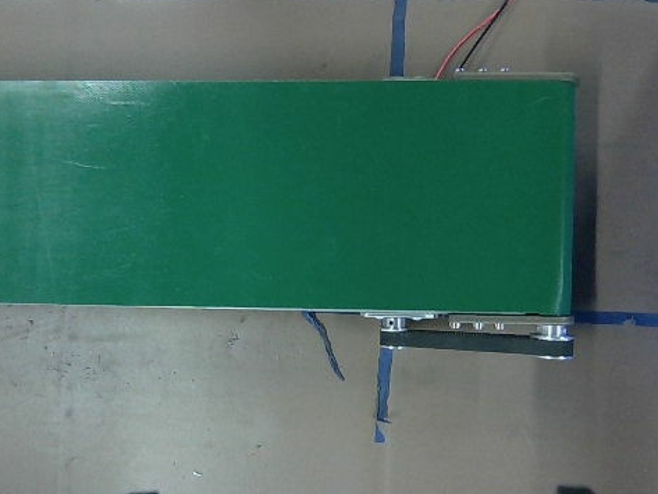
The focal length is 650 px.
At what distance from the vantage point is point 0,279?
425mm

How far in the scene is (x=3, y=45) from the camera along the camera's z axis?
499 mm

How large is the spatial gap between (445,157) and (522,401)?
200 millimetres

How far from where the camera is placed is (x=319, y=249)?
418 mm

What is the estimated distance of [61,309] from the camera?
0.497 meters

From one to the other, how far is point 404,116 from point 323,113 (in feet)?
0.169

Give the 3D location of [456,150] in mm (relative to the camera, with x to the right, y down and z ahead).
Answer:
(81, -61, 417)

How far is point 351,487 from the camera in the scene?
49.1 centimetres

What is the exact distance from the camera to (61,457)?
0.495 m

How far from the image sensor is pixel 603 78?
487 millimetres

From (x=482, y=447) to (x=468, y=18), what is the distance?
32.1 centimetres

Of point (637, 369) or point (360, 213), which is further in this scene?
point (637, 369)

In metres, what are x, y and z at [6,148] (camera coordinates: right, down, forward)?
(-0.216, -0.066, 0.427)

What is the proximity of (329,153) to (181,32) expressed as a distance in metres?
0.171

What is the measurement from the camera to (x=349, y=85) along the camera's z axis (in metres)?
0.418

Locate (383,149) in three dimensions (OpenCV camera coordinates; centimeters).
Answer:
(3.5, -6.2, 41.8)

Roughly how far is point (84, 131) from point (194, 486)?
0.278m

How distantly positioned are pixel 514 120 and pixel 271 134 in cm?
15.4

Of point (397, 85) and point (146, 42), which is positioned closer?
point (397, 85)

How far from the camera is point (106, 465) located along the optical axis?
0.495 meters

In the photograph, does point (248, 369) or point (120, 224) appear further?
point (248, 369)
